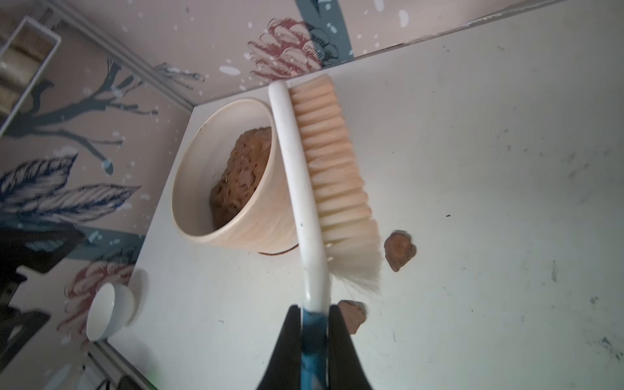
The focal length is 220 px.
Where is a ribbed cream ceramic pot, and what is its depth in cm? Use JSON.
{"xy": [261, 229], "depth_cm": 28.0}
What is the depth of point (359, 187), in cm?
8.9
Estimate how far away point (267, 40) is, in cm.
54.1
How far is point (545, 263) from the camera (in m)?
0.246
